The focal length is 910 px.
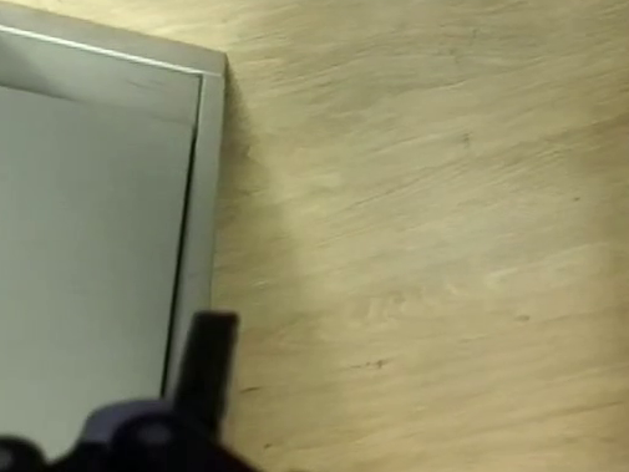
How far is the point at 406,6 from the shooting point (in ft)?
2.083

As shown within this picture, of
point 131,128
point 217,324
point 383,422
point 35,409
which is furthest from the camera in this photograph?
point 383,422

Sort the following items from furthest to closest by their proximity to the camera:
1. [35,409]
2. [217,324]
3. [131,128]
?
[131,128]
[35,409]
[217,324]

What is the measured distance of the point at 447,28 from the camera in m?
0.647

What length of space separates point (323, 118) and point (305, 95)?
2.3 centimetres

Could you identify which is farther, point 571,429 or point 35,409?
point 571,429

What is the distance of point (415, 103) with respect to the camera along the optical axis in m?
0.678

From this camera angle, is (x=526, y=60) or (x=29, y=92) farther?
(x=526, y=60)

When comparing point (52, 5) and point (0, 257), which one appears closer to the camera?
point (0, 257)

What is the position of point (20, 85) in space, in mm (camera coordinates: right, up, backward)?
(-166, 85, -515)

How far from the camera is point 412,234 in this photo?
29.31 inches

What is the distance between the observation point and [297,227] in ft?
2.404

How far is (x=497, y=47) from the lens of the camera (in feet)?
2.157

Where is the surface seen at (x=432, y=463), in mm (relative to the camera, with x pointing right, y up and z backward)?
(116, -225, -894)

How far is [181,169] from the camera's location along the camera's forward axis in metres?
0.473

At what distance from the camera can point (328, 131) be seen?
68.7 centimetres

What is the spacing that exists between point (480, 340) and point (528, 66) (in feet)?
0.850

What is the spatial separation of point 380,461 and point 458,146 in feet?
1.138

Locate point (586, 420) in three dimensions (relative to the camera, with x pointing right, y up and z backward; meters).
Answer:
(0.259, -0.177, -0.874)

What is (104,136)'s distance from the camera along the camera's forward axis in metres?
0.477

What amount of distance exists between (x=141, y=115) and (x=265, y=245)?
24.7cm

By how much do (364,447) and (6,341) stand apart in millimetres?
581

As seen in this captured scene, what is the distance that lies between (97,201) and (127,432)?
1.055 feet
